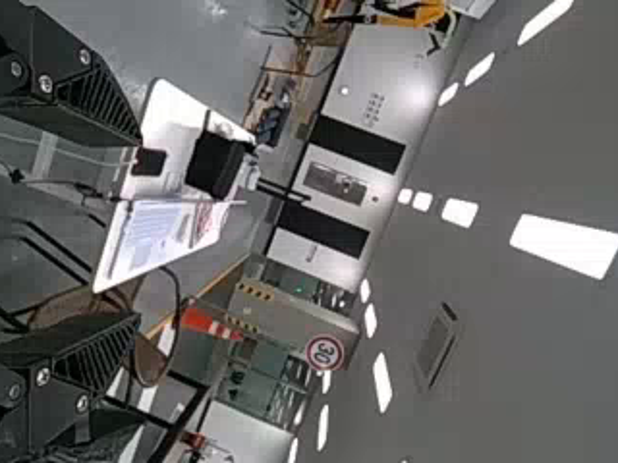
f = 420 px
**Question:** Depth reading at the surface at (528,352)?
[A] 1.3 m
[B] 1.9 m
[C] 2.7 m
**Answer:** C

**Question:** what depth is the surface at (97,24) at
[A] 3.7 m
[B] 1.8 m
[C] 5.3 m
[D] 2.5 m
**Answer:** B

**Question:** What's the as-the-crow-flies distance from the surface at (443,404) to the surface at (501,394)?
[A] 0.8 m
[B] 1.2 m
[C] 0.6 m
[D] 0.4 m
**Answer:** A

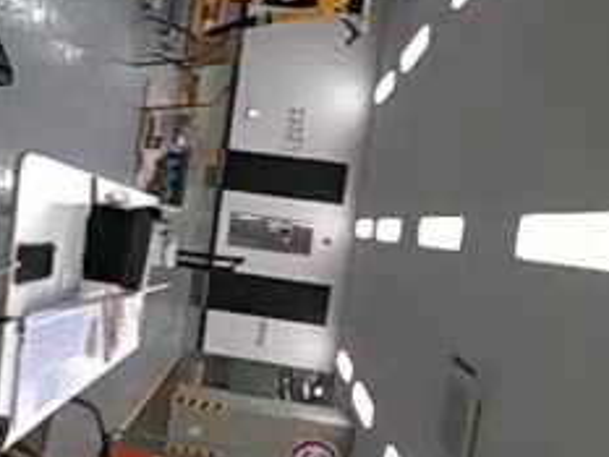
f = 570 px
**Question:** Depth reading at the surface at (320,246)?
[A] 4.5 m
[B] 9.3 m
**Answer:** B

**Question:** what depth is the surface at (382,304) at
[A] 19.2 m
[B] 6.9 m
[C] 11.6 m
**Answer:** B

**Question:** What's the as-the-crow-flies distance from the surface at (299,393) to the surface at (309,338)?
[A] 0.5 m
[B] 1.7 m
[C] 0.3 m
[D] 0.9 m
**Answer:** D

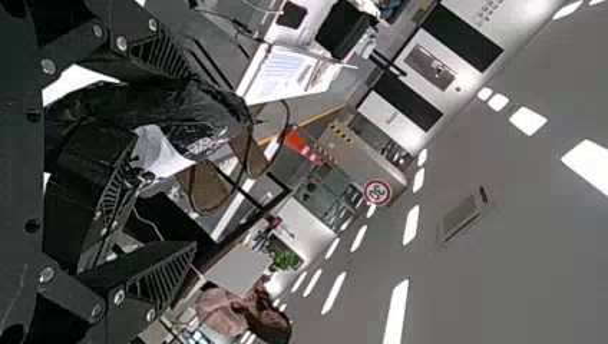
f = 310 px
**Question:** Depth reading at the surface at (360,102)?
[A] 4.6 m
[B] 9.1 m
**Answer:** B

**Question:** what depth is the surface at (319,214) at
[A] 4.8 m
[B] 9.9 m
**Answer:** B

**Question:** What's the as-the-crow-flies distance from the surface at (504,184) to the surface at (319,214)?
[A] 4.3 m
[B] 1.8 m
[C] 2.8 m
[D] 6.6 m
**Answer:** D

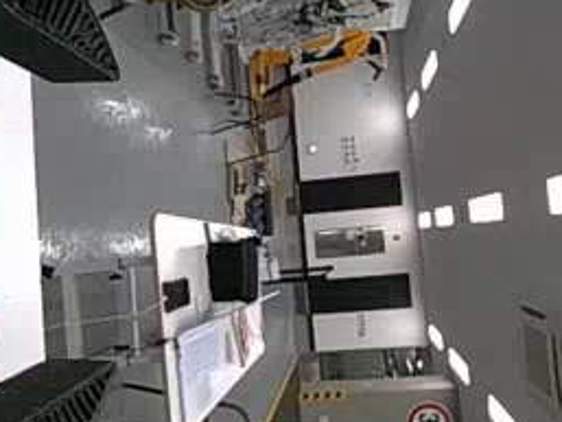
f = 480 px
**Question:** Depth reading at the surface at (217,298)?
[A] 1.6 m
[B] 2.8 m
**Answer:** A

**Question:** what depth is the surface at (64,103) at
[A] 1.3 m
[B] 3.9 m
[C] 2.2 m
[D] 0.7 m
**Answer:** C

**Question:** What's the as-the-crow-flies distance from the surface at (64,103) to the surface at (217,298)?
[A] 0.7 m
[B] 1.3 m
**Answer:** B

